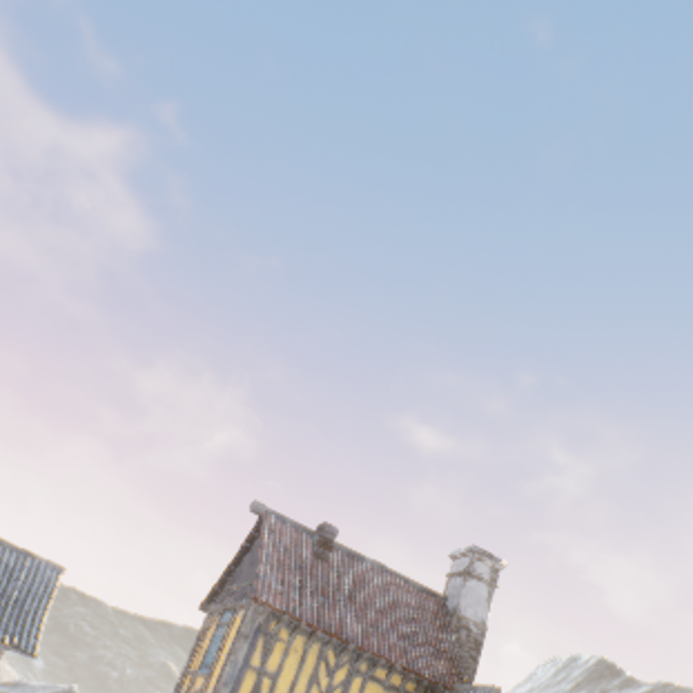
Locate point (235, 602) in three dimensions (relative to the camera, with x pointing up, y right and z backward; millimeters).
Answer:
(-7573, -3124, -19556)

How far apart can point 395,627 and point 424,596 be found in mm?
2492

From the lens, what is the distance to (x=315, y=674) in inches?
702

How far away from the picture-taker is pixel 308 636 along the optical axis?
1816cm

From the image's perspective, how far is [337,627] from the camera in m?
18.4

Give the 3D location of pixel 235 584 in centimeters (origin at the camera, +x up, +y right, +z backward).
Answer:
(-738, -326, -2049)

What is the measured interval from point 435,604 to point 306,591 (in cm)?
548

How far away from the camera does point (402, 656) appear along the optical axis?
19.0 m

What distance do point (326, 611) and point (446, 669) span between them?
4.22 meters

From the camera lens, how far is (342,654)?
719 inches

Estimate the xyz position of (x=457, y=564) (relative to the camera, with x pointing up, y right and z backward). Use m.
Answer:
(-7.80, 3.86, -23.39)

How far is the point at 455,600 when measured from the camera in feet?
73.0

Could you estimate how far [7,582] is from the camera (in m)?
22.7

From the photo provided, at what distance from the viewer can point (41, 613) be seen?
22654 mm

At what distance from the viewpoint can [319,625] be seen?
709 inches
